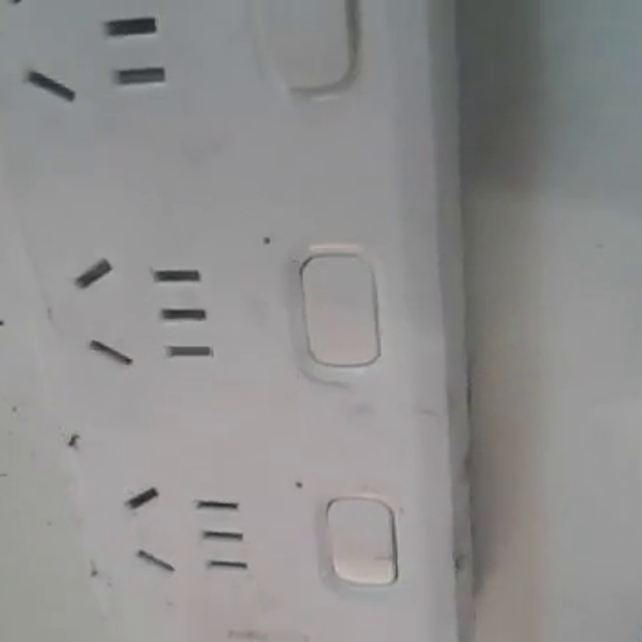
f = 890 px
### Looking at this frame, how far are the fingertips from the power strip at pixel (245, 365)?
4.3 cm

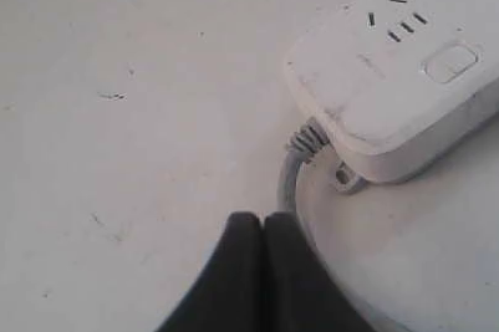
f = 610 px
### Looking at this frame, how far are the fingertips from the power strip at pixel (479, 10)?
14.5 cm

